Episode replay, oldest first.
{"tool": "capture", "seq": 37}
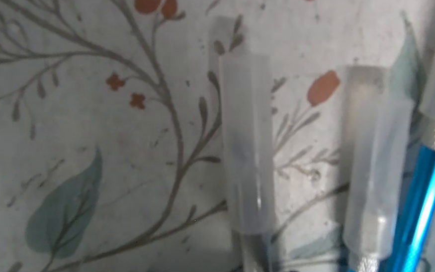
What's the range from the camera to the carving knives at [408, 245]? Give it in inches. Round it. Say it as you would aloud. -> Four inches
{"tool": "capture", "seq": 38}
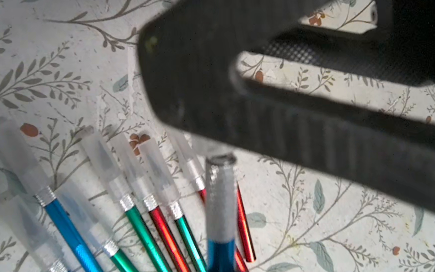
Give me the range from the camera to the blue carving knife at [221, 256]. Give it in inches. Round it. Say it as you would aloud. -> Four inches
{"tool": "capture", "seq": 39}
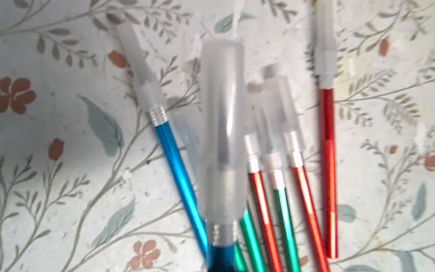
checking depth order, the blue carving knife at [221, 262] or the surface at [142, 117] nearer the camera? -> The blue carving knife at [221, 262]
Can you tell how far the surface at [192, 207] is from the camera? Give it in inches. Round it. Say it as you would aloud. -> Seven inches
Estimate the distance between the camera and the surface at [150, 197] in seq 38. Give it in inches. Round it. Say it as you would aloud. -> Eight inches
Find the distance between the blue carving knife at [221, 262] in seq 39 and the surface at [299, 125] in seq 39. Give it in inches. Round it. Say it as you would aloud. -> Five inches
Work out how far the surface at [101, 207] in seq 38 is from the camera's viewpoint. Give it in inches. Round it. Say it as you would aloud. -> Eight inches
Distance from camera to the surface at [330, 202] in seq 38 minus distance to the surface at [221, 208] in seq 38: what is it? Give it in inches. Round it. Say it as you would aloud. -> Seven inches
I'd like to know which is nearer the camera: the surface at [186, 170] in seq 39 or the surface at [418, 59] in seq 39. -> The surface at [186, 170] in seq 39
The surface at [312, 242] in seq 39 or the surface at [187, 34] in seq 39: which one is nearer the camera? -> The surface at [187, 34] in seq 39
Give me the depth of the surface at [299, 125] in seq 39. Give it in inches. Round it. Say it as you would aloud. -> Seven inches
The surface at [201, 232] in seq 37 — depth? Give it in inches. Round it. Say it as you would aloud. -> Four inches
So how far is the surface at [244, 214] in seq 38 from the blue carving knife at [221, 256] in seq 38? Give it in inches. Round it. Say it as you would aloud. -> Six inches
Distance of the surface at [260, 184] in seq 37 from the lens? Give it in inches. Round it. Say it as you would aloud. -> Four inches
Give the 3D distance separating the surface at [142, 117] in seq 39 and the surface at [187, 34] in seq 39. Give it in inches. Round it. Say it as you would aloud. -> Two inches
